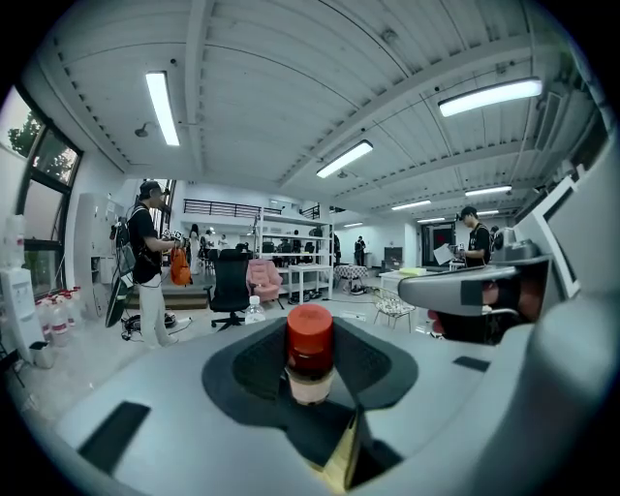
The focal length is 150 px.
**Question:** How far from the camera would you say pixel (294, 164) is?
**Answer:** around 2.84m

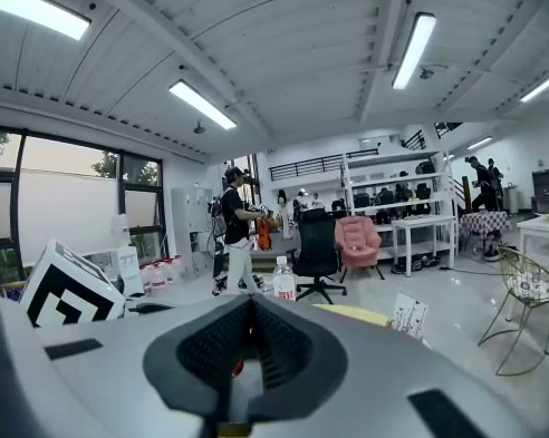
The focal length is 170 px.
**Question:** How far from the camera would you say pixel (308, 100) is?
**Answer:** around 2.50m

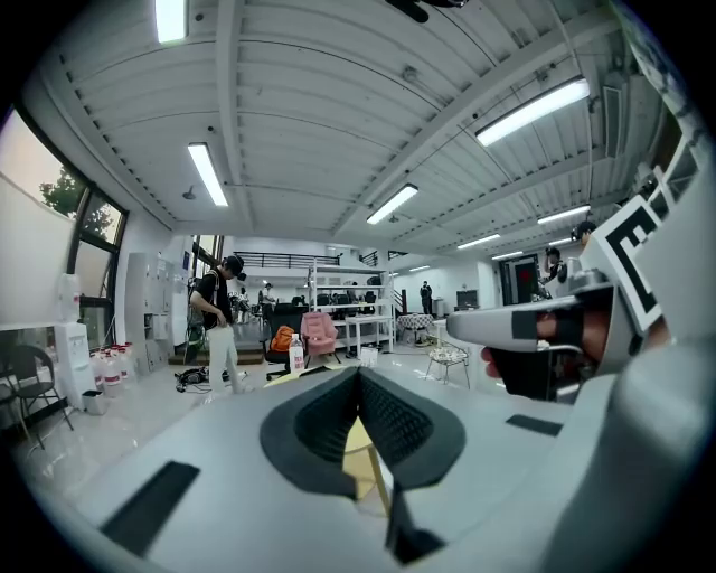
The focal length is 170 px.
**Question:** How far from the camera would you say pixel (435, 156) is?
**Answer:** around 1.81m

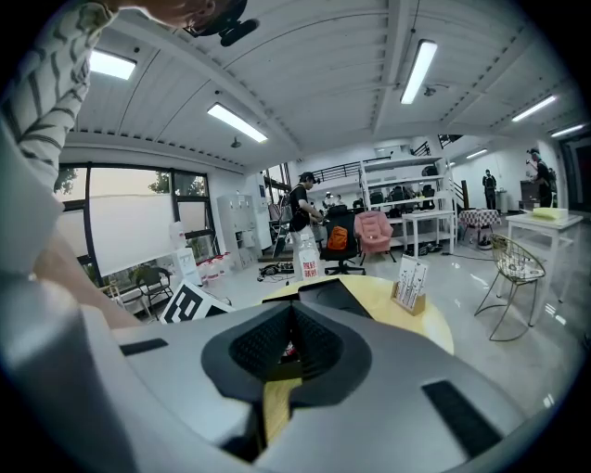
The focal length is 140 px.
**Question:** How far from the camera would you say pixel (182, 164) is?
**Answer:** around 2.42m

